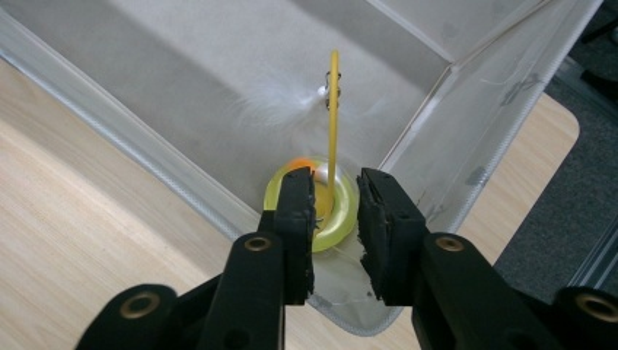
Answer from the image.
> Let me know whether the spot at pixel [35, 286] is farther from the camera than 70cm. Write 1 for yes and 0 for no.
0
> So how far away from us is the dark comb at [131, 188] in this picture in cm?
Not in frame
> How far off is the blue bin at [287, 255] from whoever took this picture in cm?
Not in the image
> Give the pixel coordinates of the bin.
[181, 95]
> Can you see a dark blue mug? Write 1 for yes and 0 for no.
0
